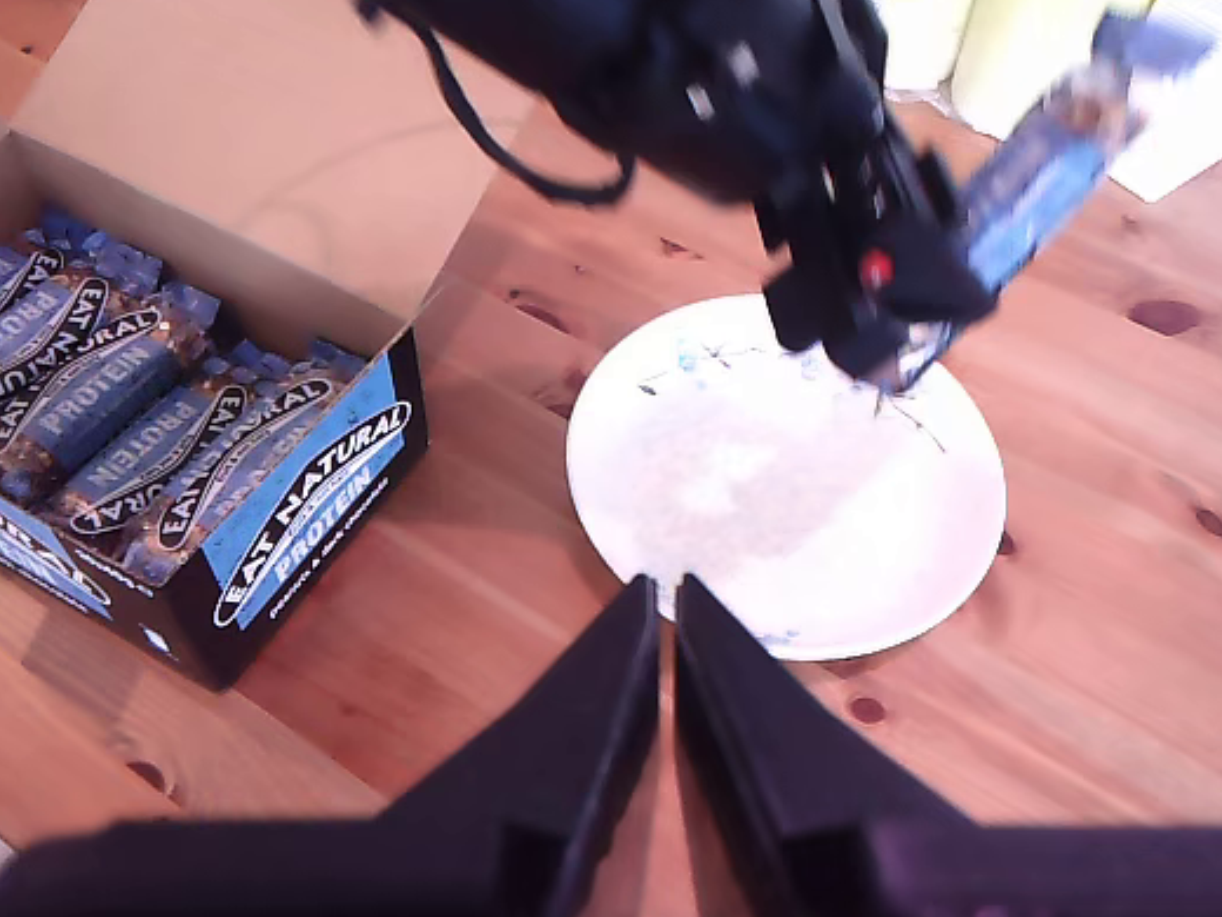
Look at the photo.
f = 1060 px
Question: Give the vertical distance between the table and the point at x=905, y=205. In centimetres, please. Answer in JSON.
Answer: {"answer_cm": 25.8}

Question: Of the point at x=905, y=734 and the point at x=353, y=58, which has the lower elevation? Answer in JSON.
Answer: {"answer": "point at x=905, y=734"}

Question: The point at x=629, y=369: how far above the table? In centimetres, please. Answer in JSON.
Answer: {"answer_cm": 2.8}

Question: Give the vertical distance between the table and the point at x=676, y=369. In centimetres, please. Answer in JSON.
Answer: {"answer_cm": 1.9}

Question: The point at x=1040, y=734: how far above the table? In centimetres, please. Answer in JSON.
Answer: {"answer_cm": 0.0}

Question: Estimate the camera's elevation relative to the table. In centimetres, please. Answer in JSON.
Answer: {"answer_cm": 41.4}

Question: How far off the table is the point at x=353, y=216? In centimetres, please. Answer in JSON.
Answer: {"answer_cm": 10.6}

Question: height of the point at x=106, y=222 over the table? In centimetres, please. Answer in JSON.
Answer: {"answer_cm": 5.6}

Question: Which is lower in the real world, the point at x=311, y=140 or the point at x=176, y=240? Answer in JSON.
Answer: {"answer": "point at x=176, y=240"}

